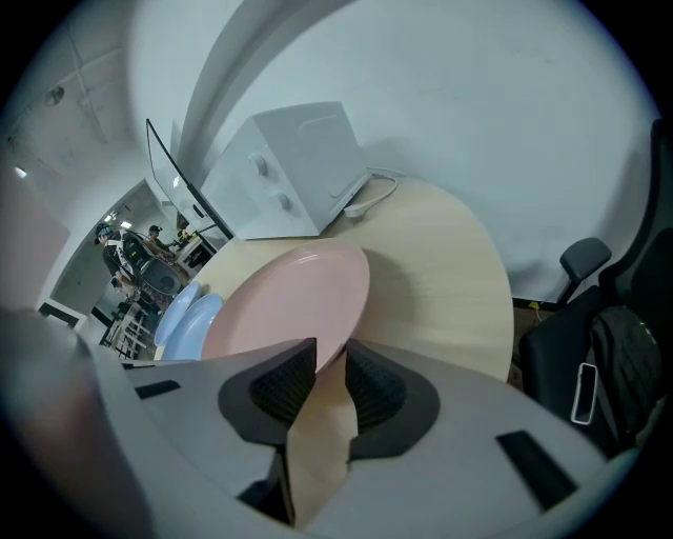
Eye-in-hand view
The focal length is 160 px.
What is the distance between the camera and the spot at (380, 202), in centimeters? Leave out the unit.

34.9

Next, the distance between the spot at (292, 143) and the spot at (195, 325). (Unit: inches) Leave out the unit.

18.1

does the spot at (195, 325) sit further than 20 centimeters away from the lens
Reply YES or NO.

YES.

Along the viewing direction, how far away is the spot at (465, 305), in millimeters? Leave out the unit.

132

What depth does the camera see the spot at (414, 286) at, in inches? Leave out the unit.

6.9

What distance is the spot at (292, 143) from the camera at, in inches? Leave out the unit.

9.2

